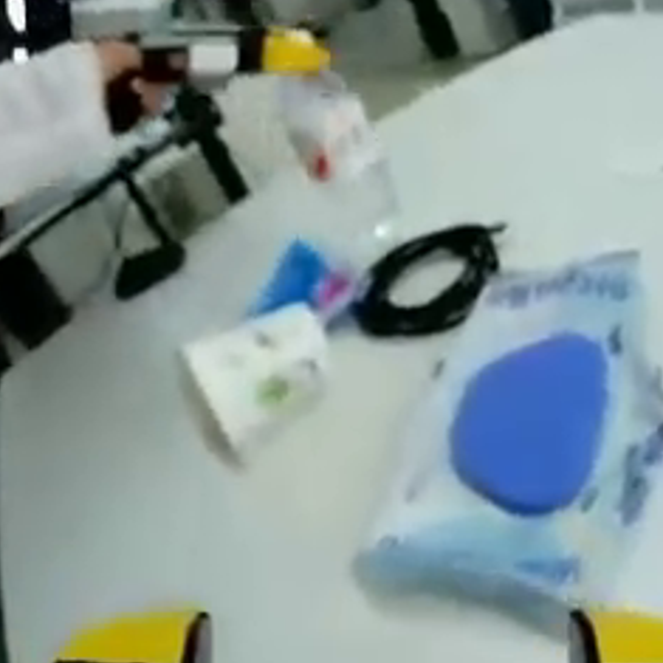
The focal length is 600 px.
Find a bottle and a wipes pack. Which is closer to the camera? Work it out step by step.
Bottle: at (337, 145), depth ≈ 42.3 cm
Wipes pack: at (540, 427), depth ≈ 27.4 cm
Compare the depths: 27.4 < 42.3
Closer: wipes pack
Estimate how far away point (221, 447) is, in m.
0.376
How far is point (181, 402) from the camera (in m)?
0.439
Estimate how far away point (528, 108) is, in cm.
64.9
